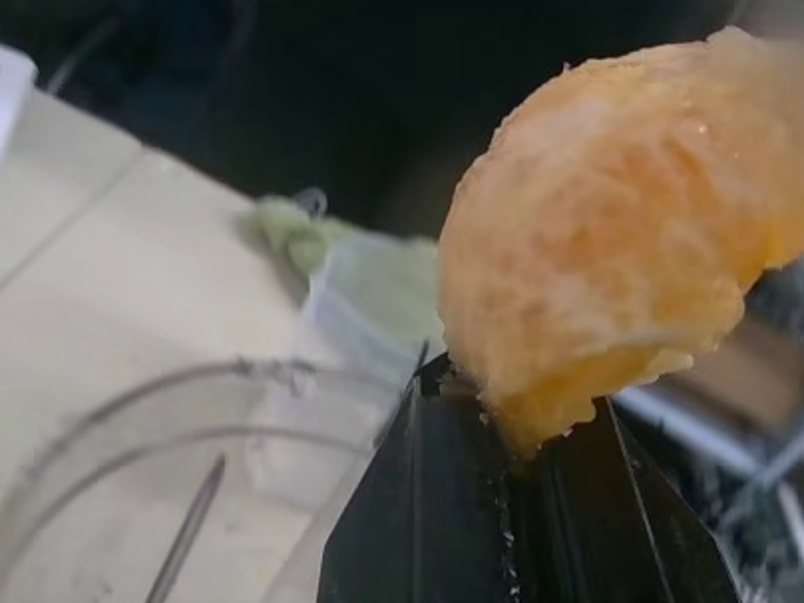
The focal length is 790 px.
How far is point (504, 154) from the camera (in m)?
0.075
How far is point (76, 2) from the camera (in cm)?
88.5
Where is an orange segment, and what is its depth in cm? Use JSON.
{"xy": [669, 172], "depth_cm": 6.8}
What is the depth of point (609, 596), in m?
0.061
